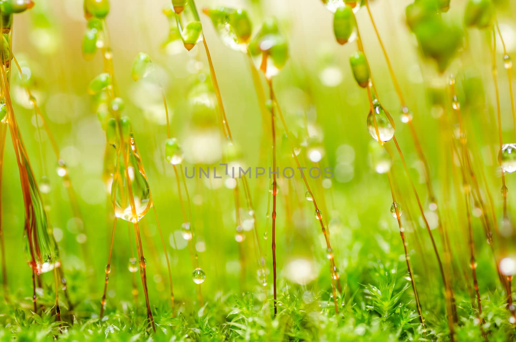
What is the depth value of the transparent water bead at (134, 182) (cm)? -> Estimated at 3.4 cm.
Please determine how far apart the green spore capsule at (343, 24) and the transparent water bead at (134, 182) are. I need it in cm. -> About 1.8 cm.
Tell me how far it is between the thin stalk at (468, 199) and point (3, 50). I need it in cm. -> Straight line: 3.7 cm.
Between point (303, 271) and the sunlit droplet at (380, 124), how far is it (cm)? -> It's about 1.2 cm.
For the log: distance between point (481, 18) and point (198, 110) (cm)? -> I get 2.2 cm.
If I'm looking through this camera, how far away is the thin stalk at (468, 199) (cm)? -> It's 3.7 cm away.
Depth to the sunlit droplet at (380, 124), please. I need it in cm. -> Close to 3.2 cm.
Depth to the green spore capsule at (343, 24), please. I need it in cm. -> It's roughly 3.0 cm from the lens.
